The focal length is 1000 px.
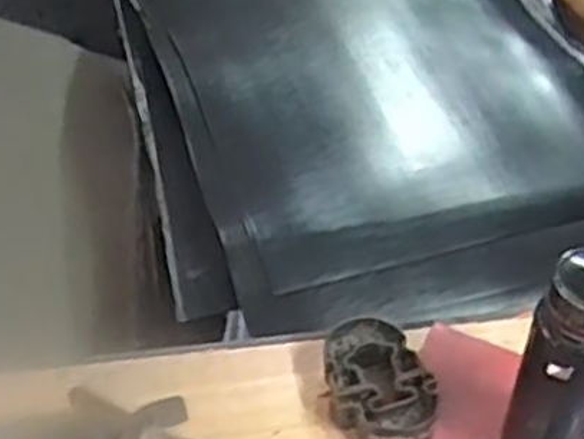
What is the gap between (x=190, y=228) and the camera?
130.5 centimetres

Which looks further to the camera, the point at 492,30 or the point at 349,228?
the point at 492,30

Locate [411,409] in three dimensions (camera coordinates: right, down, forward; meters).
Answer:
(0.103, 0.165, 0.854)

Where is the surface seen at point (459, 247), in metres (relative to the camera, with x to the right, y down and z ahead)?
(0.207, 0.034, 1.219)

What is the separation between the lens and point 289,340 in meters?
0.961

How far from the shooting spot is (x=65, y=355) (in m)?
1.369

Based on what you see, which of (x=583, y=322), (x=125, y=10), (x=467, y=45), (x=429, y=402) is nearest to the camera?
(x=583, y=322)

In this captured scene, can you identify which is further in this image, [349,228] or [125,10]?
[125,10]

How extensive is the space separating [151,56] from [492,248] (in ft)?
2.062

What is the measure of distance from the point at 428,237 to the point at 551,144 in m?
0.257

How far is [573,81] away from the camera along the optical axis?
4.831 feet

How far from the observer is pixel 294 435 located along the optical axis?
2.932 ft

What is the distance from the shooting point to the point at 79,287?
1.471m

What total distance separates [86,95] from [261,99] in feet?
1.776

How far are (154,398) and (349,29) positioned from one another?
0.837 metres

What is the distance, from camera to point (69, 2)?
266.1 cm

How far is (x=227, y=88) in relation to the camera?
144.6cm

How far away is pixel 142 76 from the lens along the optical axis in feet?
5.012

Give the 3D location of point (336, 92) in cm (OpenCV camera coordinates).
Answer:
(6.5, -18.2, 144.4)

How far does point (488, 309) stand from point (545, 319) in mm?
430

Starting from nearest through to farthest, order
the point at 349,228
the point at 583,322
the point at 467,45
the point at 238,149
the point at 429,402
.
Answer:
the point at 583,322
the point at 429,402
the point at 349,228
the point at 238,149
the point at 467,45

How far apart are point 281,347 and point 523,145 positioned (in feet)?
1.849

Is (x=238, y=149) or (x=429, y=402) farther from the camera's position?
(x=238, y=149)
